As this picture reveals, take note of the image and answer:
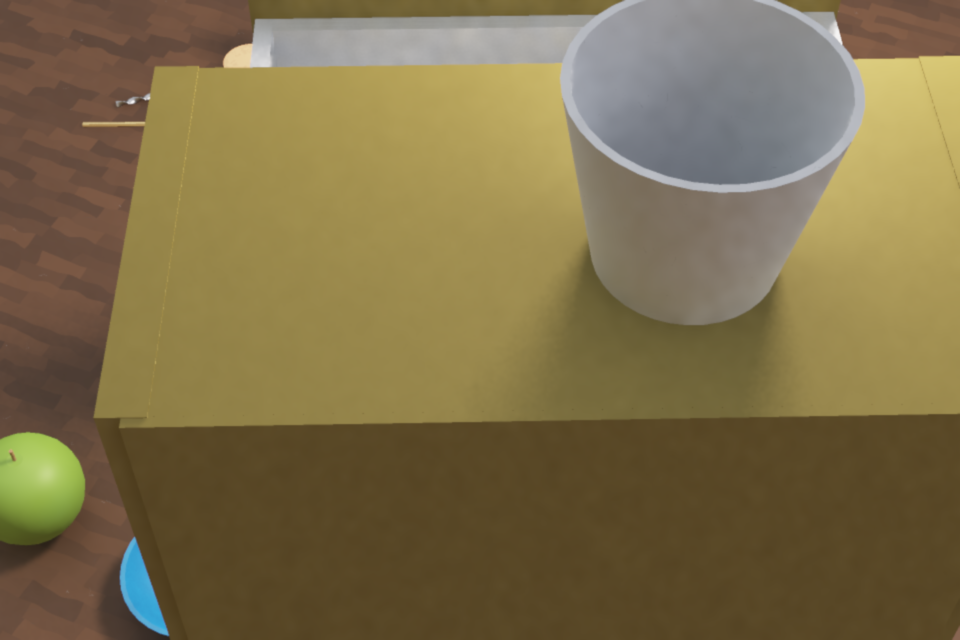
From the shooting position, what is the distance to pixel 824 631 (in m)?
0.575

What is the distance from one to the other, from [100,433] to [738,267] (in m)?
0.206

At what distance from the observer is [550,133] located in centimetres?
54.2

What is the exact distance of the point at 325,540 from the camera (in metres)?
0.514

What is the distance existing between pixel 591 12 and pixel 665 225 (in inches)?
9.45

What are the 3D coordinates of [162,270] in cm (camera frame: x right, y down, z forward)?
(-10.7, -1.7, 49.9)

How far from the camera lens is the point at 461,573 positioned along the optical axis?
53.4cm

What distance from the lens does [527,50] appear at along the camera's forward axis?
25.88 inches

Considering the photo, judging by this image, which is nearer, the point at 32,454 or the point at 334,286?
the point at 334,286

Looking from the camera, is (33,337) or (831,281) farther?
(33,337)

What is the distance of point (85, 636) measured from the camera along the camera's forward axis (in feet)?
3.098

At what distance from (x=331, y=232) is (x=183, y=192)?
0.186 ft

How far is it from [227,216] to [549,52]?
0.204 m

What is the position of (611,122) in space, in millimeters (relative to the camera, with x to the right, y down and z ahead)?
(44, -65, 491)

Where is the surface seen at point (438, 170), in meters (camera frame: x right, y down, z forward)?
(-0.015, -0.053, 0.530)

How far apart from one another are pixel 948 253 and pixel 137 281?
275mm

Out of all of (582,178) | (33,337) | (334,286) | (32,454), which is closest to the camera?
(582,178)

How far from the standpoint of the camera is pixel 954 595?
55.5 cm

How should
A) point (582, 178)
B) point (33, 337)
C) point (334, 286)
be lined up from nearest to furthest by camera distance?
point (582, 178) < point (334, 286) < point (33, 337)

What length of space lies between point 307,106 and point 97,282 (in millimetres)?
626

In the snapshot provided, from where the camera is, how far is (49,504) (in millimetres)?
946

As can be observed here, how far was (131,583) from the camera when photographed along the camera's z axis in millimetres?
947

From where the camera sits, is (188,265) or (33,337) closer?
(188,265)
